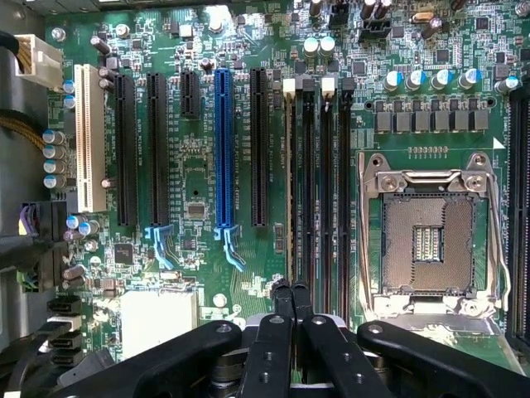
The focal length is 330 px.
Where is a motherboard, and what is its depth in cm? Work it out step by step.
Pixel: (243, 147)
Edge pixels: (50, 173), (512, 185)
Size in pixels = √((512 - 50)² + (185 - 173)²) = 462 px
Physical size ≈ 27.3 cm
Depth = focal length · physical size / size in pixels = 330 · 27.3 / 462 = 19.5 cm
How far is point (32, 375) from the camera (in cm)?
18.4
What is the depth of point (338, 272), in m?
0.188
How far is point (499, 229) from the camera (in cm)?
17.9
